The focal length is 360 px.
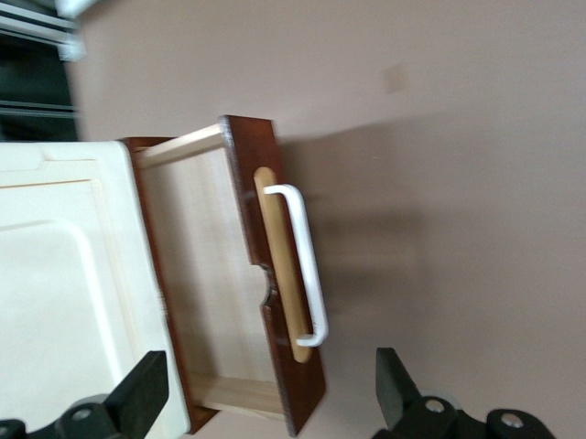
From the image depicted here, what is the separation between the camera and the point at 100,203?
351mm

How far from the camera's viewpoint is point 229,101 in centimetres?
53.7

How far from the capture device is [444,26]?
0.37 m

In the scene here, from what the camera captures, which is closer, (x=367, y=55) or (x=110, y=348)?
(x=110, y=348)

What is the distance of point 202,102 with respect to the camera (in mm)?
563

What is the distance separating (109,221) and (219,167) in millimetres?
125

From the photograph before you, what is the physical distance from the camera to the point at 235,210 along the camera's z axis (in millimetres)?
395

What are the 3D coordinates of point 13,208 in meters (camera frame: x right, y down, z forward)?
(-0.245, -0.013, 0.306)

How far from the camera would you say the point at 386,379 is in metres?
0.13

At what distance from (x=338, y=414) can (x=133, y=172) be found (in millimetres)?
470

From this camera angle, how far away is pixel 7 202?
0.30 metres

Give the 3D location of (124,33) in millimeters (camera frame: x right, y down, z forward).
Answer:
(-299, -336, 619)

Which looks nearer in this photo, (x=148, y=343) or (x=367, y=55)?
(x=148, y=343)

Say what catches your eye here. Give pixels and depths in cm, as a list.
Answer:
- pale wood strip [281,265]: 32.2 cm

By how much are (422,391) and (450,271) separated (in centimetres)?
17.4

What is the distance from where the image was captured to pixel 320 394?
372 mm

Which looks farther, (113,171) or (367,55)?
(367,55)

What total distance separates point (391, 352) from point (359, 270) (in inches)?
13.82
